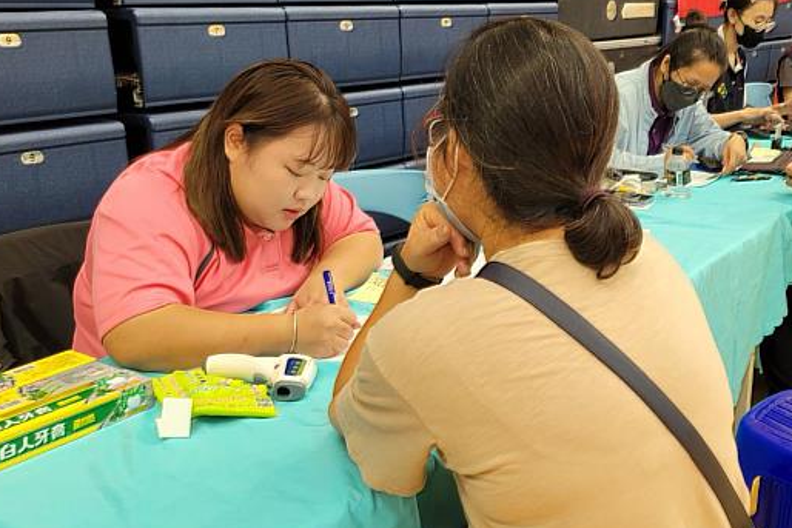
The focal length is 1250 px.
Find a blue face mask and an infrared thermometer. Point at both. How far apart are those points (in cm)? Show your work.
Blue face mask: at (444, 203), depth ≈ 149.0 cm
Infrared thermometer: at (268, 373), depth ≈ 177.9 cm
Gap in the image plane ≈ 35.3 cm
Depth gap = 177.9 - 149.0 = 28.9 cm
Straight-line distance = √(gap in the image plane² + depth gap²) = √(35.3² + 28.9²) = 45.6 cm
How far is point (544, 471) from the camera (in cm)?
133.6
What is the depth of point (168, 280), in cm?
189.5
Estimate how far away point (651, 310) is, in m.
1.416
